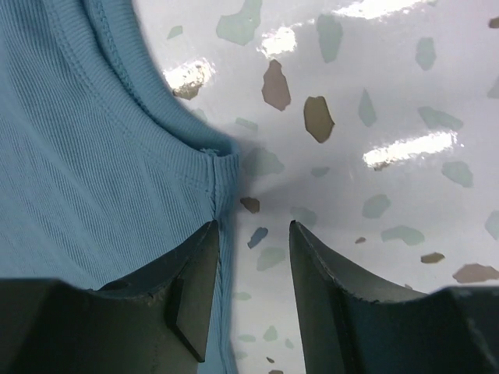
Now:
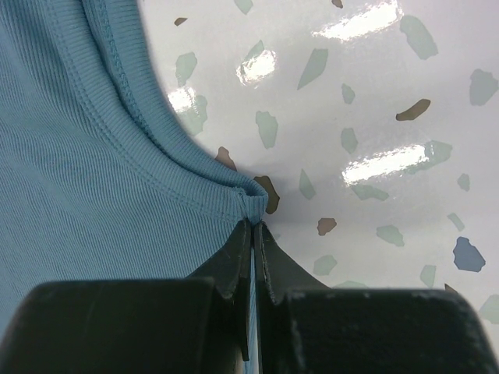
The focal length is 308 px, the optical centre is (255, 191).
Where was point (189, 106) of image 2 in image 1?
[240, 7]
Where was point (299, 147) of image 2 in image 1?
[364, 61]
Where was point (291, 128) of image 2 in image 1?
[359, 37]
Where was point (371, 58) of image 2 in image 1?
out of view
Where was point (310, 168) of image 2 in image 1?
[374, 88]
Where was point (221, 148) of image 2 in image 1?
[272, 61]
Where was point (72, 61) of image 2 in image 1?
out of view
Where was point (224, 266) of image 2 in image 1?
on the gripper
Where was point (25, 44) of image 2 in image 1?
out of view
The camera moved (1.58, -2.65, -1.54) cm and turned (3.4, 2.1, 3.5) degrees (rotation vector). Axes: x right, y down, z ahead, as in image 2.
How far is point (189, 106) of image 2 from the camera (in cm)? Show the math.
Same point in image 1: (240, 7)
Lens distortion: small
Corrected for the turn = (240, 7) rotated by (-3.4, -2.1, -3.5) degrees = (219, 32)
Shift in y = 32 - 106 = -74 px
Pixels from centre = 32 - 191 = -159 px
Depth = (focal length * move down - pixels from centre * move ahead) / shift = (308 * (-2.65) - (-159) * (-1.54)) / (-74) = (-816.2 - 244.86) / (-74) = -1061.06 / (-74) = 14.3 cm
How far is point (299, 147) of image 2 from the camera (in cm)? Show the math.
Same point in image 1: (364, 61)
Lens distortion: small
Corrected for the turn = (364, 61) rotated by (-3.4, -2.1, -3.5) degrees = (342, 78)
Shift in y = 78 - 147 = -69 px
Pixels from centre = 78 - 191 = -113 px
Depth = (focal length * move down - pixels from centre * move ahead) / shift = (308 * (-2.65) - (-113) * (-1.54)) / (-69) = (-816.2 - 174.02) / (-69) = -990.22 / (-69) = 14.4 cm
